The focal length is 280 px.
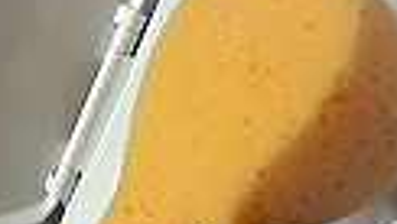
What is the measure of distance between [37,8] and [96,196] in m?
0.182

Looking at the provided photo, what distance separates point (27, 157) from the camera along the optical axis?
0.268 m

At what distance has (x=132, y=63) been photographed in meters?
0.269

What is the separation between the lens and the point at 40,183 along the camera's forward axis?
286 millimetres

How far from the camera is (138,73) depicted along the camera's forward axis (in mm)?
270

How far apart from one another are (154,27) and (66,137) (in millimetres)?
143

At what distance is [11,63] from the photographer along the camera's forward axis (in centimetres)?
23.0

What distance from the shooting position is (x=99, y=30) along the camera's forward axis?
260 millimetres

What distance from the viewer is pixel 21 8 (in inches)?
8.64

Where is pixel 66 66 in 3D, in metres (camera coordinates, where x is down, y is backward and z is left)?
(-0.043, -0.256, 0.124)

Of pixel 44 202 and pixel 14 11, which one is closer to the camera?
pixel 14 11

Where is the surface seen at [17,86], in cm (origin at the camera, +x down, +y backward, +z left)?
(-2.3, -24.0, 16.2)

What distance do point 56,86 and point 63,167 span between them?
0.283 ft

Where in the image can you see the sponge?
(255,111)

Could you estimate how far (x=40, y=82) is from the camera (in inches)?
9.82

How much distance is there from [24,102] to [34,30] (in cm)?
6.6

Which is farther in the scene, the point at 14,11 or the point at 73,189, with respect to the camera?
the point at 73,189
